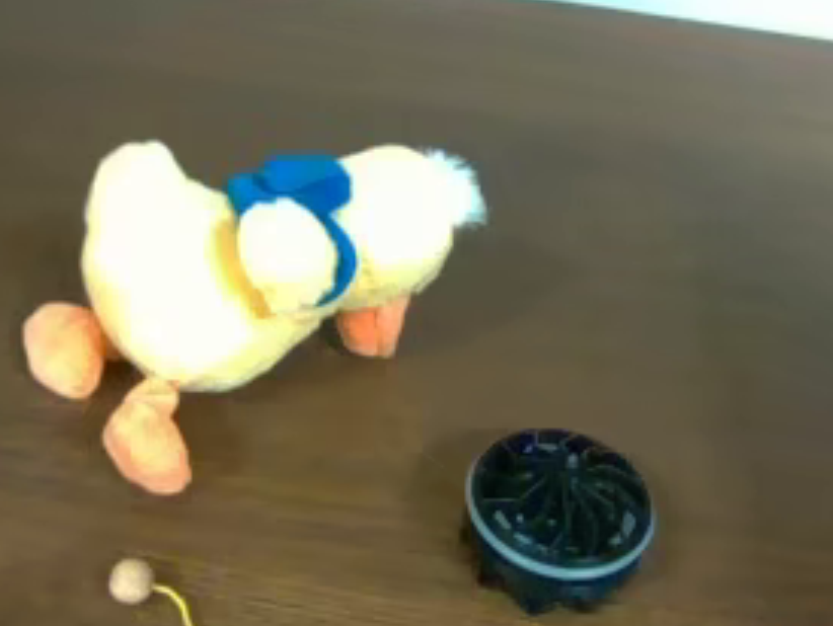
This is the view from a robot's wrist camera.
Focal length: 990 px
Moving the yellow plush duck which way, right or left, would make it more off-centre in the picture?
left
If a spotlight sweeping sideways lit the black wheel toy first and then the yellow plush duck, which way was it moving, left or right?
left
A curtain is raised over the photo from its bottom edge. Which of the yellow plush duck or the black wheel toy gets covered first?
the black wheel toy
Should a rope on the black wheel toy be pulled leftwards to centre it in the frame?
yes
